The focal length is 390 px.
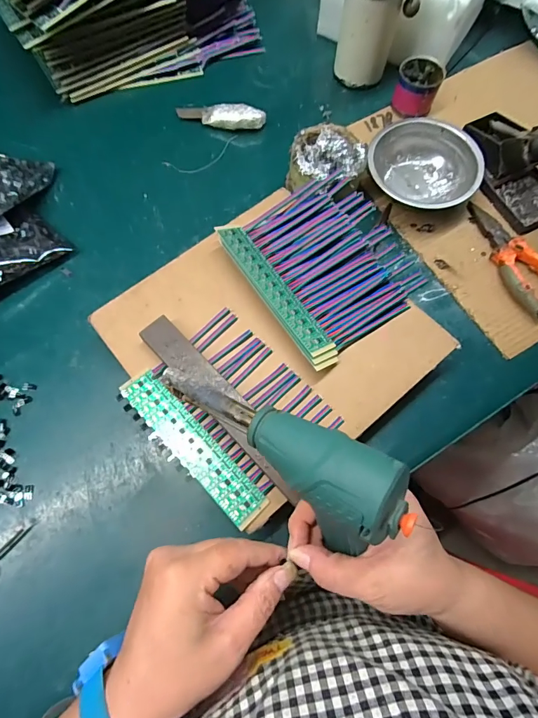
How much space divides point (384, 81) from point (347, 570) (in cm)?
62.4

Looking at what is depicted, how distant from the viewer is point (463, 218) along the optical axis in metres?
0.47

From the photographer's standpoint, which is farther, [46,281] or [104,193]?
[104,193]

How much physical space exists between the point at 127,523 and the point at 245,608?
0.538 ft

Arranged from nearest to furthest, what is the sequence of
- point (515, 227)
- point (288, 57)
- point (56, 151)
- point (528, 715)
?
point (528, 715) → point (515, 227) → point (56, 151) → point (288, 57)

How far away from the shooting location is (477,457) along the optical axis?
28.27 inches

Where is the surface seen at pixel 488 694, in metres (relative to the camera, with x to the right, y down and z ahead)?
(0.127, 0.194, 0.227)

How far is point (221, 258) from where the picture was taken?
40.2cm

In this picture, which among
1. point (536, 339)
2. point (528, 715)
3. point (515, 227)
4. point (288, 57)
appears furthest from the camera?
point (288, 57)

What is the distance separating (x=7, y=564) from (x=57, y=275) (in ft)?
0.96

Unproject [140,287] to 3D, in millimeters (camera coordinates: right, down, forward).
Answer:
(-133, -74, 396)

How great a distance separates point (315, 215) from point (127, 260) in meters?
0.22

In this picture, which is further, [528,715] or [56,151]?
[56,151]

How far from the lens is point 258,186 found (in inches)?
19.20

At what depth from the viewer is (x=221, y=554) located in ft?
0.78

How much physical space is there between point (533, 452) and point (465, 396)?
1.294ft

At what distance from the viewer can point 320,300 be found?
0.38 metres

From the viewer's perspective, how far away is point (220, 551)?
9.37 inches

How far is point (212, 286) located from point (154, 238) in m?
0.12

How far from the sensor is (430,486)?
777 millimetres

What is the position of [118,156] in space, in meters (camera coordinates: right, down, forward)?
(-0.200, -0.269, 0.508)

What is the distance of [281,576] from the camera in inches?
9.90
